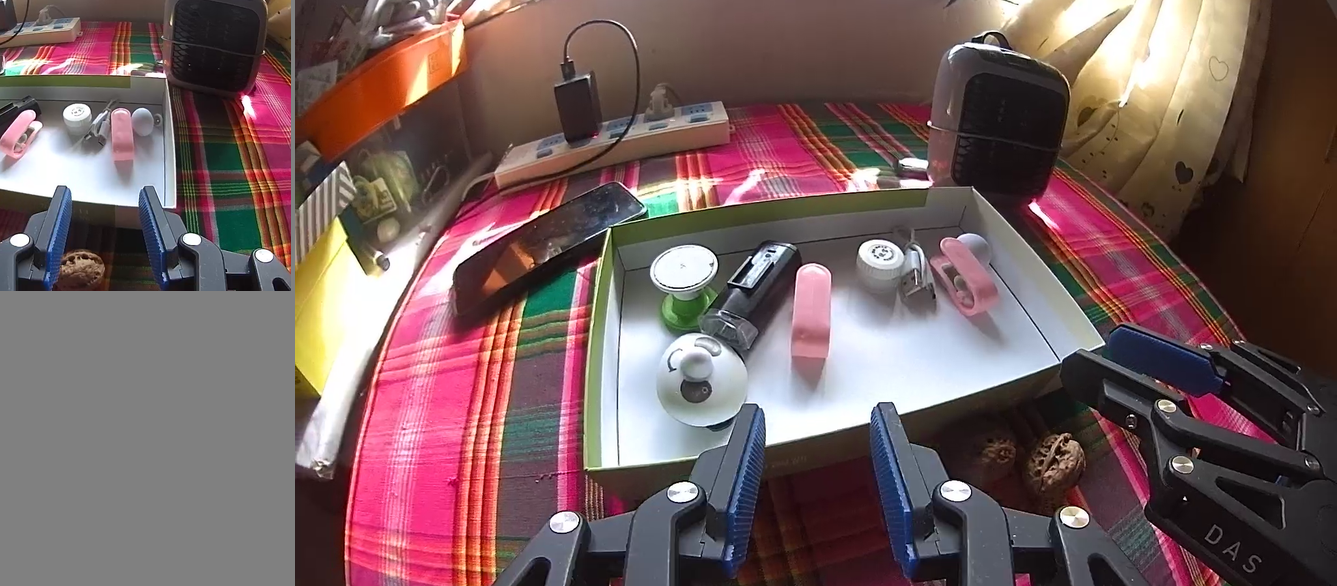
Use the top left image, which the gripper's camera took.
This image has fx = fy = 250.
> Tell me the distance from the viewpoint to the small heater located at 215,43. Use centimeters.
24.0 cm
> From the camera, how far is pixel 222,23? Use centimeters.
22.3 cm
> Could you check which is nearer to the camera, pixel 6,31 or the pink-and-green plaid cloth located at 283,182?
the pink-and-green plaid cloth located at 283,182
> what depth is pixel 184,263 at
Use centimeters.
7.7 cm
> Quick one: pixel 257,112 or pixel 38,238, which is farther out from the camera?
pixel 257,112
> Based on this photo, what's the distance between the small heater located at 215,43 and the pink-and-green plaid cloth located at 283,182? Use centimeters.
15.6 cm
> What's the depth of pixel 98,84 in this frame? Use centimeters.
24.8 cm
